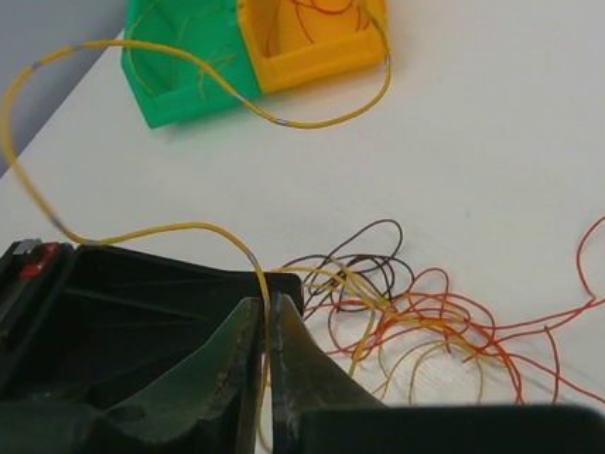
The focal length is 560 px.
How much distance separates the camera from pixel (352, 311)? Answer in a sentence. Measured from the camera, pixel (352, 311) is 42.5 centimetres away.
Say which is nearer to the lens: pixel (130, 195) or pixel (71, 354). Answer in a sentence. Of pixel (130, 195) and pixel (71, 354), the lower depth value goes to pixel (71, 354).
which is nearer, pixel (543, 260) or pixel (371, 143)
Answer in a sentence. Weighing pixel (543, 260) against pixel (371, 143) for camera distance, the nearer is pixel (543, 260).
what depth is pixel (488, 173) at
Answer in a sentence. In camera coordinates, pixel (488, 173) has a depth of 43.6 centimetres.
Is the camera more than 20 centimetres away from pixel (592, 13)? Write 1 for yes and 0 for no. 1
